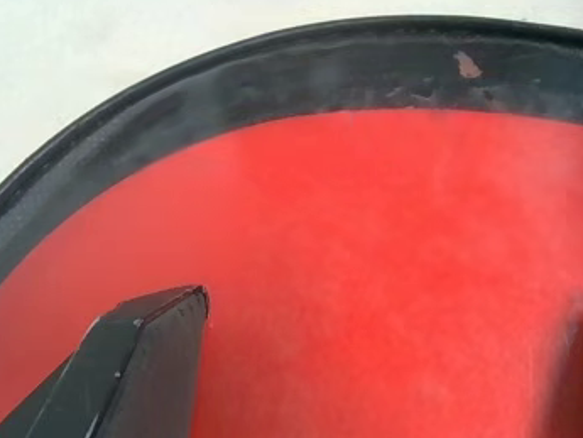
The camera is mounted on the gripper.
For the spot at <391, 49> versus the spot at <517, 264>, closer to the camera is the spot at <517, 264>.
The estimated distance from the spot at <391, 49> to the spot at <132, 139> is 2.3 inches.
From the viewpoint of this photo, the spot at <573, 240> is 4.5 inches away.
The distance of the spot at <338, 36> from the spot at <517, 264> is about 2.7 inches.
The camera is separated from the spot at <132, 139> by 5.6 inches.
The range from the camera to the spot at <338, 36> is 5.9 inches.
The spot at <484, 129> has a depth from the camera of 5.3 inches.
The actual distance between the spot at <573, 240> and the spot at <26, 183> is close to 4.0 inches.
